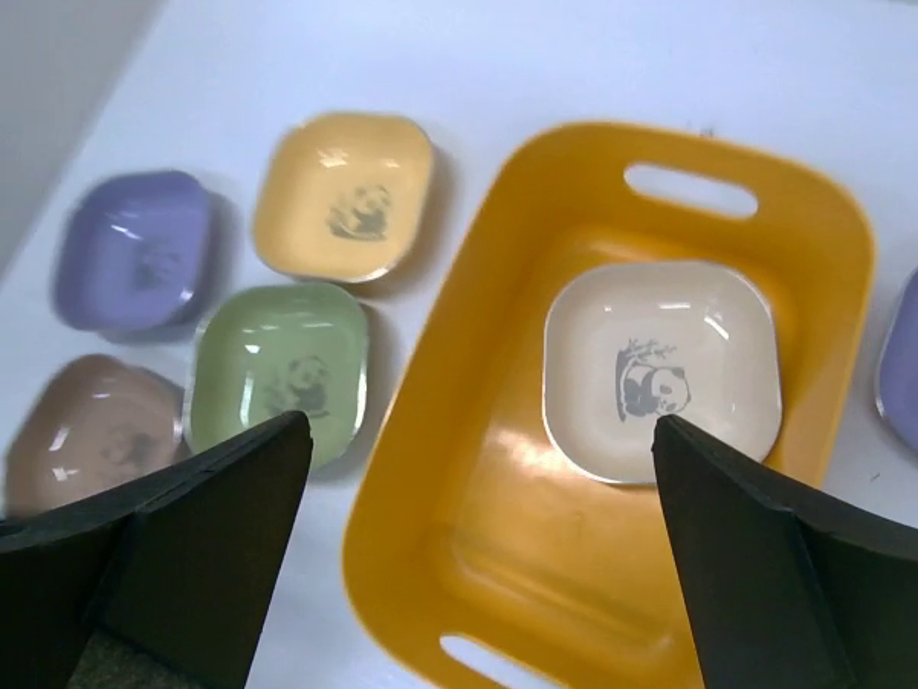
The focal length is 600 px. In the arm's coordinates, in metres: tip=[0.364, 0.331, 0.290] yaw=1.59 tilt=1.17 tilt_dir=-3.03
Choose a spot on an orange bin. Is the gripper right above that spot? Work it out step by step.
Orange bin: at (483, 541)
Going straight down, the gripper lands at: (588, 492)
Gap right in the picture ≈ -0.073 m
Gap up in the picture ≈ -0.032 m
Picture right, in the arm's axes = (cos(yaw), sin(yaw)) = (cos(1.59), sin(1.59)) = (-0.019, 1.000)
Picture up, in the arm's axes = (-sin(yaw), cos(yaw)) = (-1.000, -0.019)
Move = gap right * picture right + gap up * picture up = -0.073 * (-0.019, 1.000) + (-0.032) * (-1.000, -0.019) = (0.033, -0.072) m
Target = tip + move = (0.364, 0.331) + (0.033, -0.072) = (0.397, 0.259) m
Distance to move = sqrt(0.033^2 + (-0.072)^2) = 0.079 m
Lined up (within 0.02 m)? 0.079 >= 0.02, so no
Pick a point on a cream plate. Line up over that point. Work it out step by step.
Cream plate: at (649, 339)
Going straight down, the gripper lands at: (588, 492)
Gap right in the picture ≈ 0.046 m
Gap up in the picture ≈ 0.101 m
Picture right, in the arm's axes = (cos(yaw), sin(yaw)) = (cos(1.59), sin(1.59)) = (-0.019, 1.000)
Picture up, in the arm's axes = (-sin(yaw), cos(yaw)) = (-1.000, -0.019)
Move = gap right * picture right + gap up * picture up = 0.046 * (-0.019, 1.000) + 0.101 * (-1.000, -0.019) = (-0.102, 0.044) m
Target = tip + move = (0.364, 0.331) + (-0.102, 0.044) = (0.262, 0.375) m
Distance to move = sqrt((-0.102)^2 + 0.044^2) = 0.111 m
Already lined up (within 0.02 m)? 0.111 >= 0.02, so no
